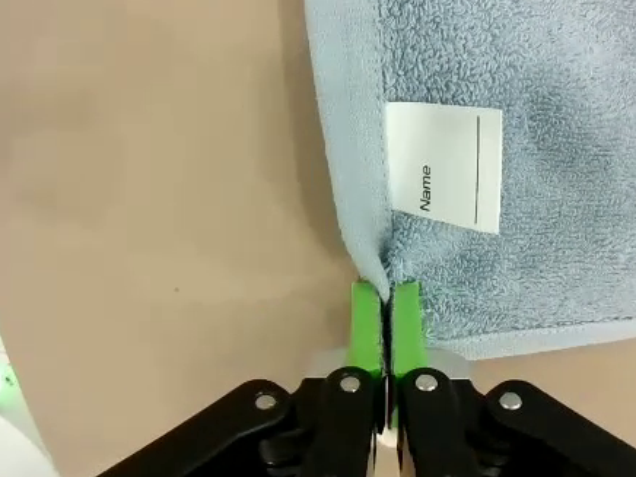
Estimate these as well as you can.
A grasp on the white label requires a jaw opening of about 1.2 inches.
The distance from the white label seen at (445,167) to the towel seen at (617,28) is 2.5 inches.
